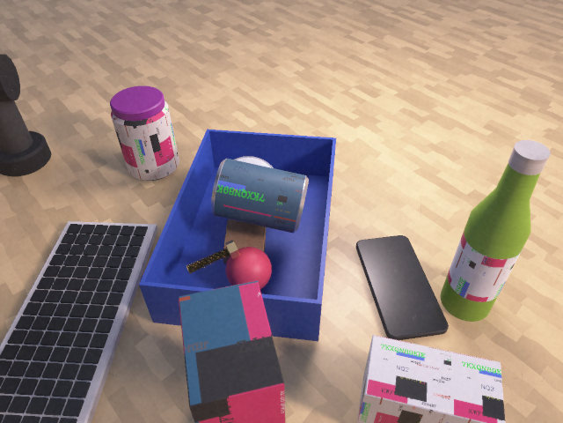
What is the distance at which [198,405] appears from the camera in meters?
0.32

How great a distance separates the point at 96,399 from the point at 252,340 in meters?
0.24

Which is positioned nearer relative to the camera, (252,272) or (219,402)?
(219,402)

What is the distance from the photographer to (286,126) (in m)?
0.86

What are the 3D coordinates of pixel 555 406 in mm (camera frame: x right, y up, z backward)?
(284, -202, -484)

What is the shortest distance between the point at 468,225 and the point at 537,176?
88mm

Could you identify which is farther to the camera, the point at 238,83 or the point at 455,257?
the point at 238,83

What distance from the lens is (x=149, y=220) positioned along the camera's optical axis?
0.69 metres

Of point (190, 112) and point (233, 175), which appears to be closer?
point (233, 175)

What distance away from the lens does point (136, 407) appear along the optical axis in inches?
19.28

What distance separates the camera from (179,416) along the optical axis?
48.3 cm

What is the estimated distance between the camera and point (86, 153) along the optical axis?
808 millimetres

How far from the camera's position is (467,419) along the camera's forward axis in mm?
398

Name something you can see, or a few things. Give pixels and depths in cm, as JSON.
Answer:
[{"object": "ball", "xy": [249, 267], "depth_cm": 55.2}, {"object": "box", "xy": [230, 357], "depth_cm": 34.1}]

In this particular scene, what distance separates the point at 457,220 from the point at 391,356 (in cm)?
30.9

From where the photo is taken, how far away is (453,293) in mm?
546

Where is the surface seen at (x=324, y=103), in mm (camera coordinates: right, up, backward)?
(83, 211, -914)

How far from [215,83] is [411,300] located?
62.7 centimetres
